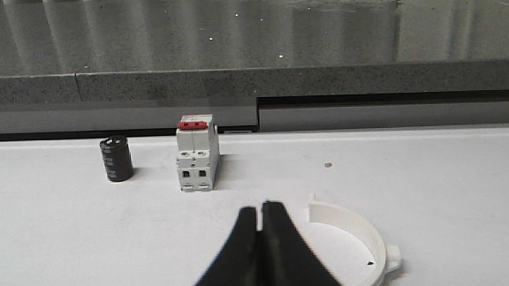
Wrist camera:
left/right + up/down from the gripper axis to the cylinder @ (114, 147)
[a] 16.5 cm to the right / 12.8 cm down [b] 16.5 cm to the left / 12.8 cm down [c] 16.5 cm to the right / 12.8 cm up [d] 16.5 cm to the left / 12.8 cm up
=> b
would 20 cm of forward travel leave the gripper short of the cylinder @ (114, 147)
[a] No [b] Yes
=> b
